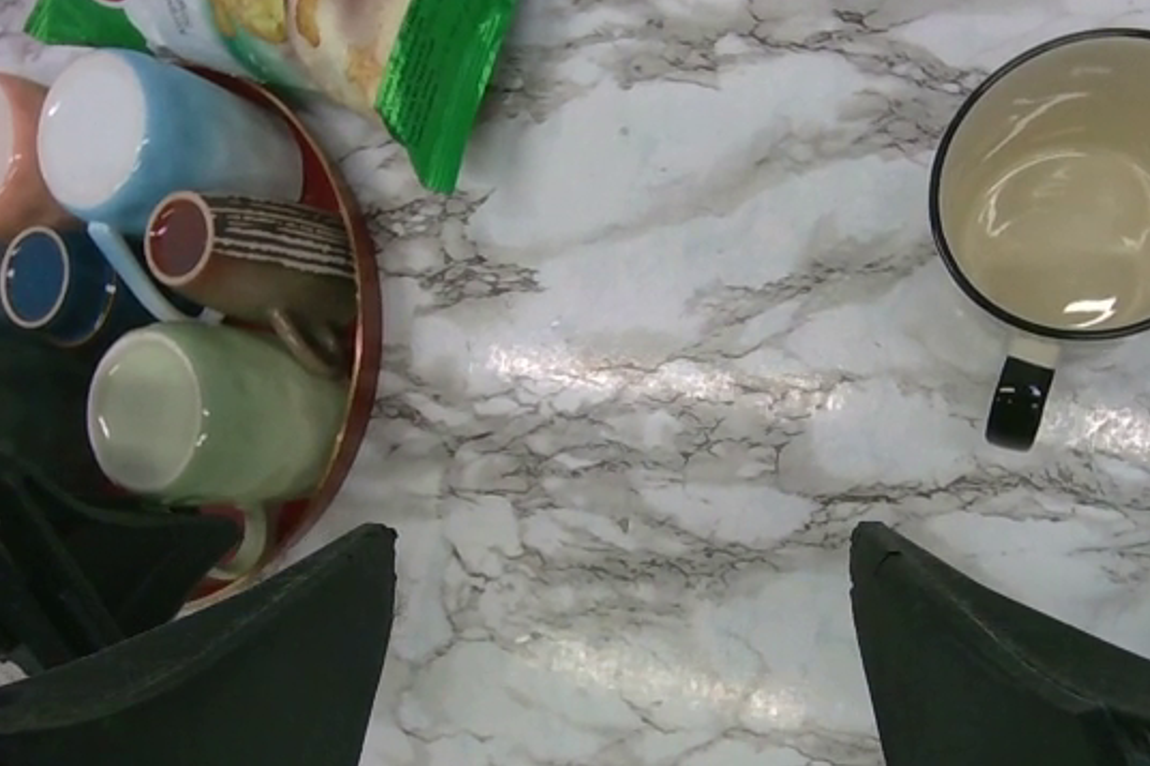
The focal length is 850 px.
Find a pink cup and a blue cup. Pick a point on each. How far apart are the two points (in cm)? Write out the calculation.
Pink cup: pixel (7, 200), depth: about 40.9 cm
Blue cup: pixel (63, 297), depth: about 40.0 cm
Gap across the image: about 6.0 cm
Depth gap = 40.9 - 40.0 = 0.9 cm
Straight-line distance = sqrt(gap across the image^2 + depth gap^2) = sqrt(6.0^2 + 0.9^2) = 6.1 cm
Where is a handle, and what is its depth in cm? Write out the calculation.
Position in the image: (1026, 374)
Edges: (1006, 446), (1036, 339)
Span in the image = sqrt((1036 - 1006)^2 + (446 - 339)^2) = 111 px
True span: about 3.4 cm
Depth = focal length * true span / span in the image = 850 * 3.4 / 111 = 26.0 cm
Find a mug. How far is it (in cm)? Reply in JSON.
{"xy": [1103, 174], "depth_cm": 30.7}
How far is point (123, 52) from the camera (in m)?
0.382
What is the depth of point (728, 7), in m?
0.371
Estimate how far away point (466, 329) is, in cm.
41.6
